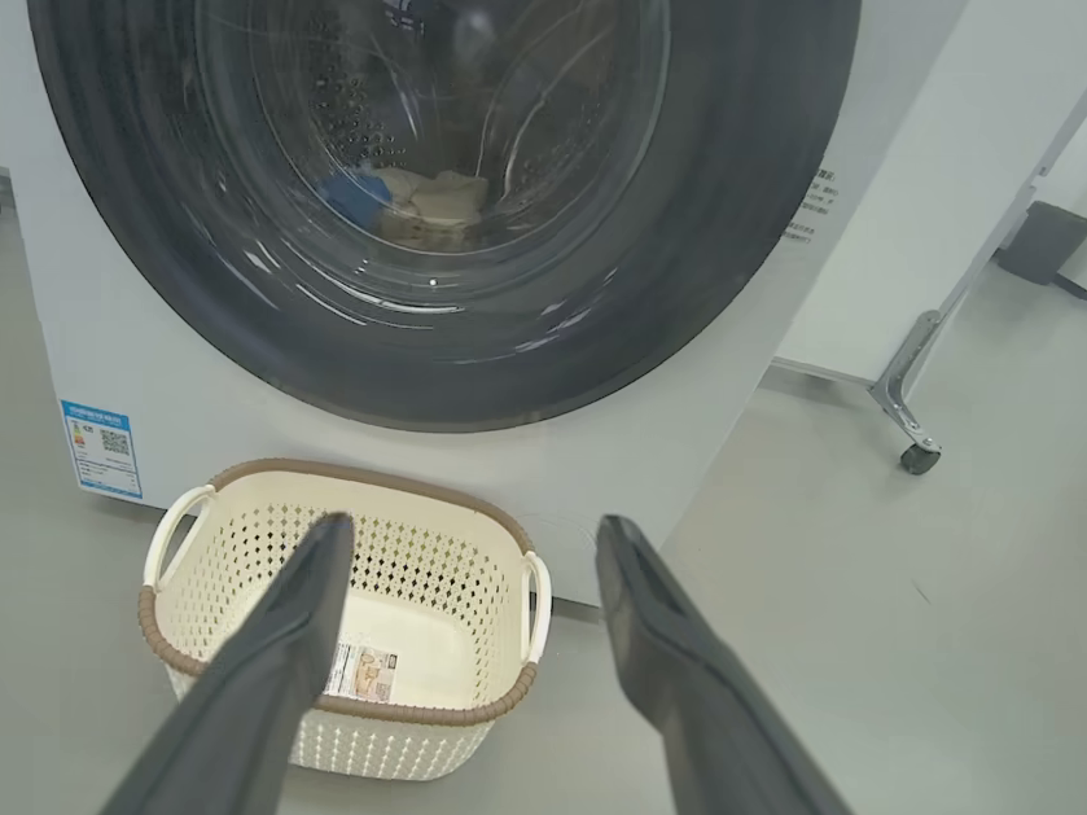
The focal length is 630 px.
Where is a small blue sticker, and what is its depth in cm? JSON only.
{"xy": [96, 428], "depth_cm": 60.0}
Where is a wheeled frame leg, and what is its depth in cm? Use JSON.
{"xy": [920, 458], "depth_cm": 111.3}
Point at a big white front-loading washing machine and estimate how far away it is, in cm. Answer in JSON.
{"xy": [430, 220], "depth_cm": 50.5}
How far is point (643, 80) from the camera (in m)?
0.384
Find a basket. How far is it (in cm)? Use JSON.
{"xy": [442, 648], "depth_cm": 62.4}
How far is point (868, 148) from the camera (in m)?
0.392
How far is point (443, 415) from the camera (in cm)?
49.6
